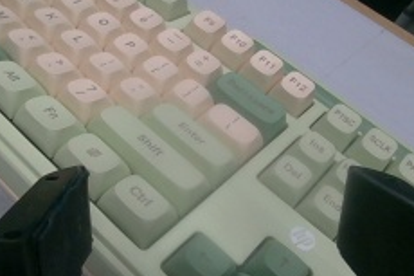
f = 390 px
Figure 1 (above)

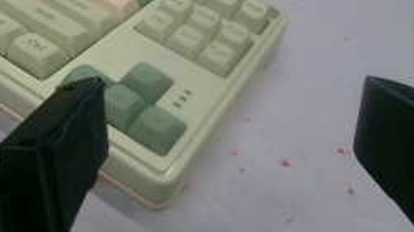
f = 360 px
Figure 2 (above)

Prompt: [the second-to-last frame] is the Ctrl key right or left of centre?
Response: left

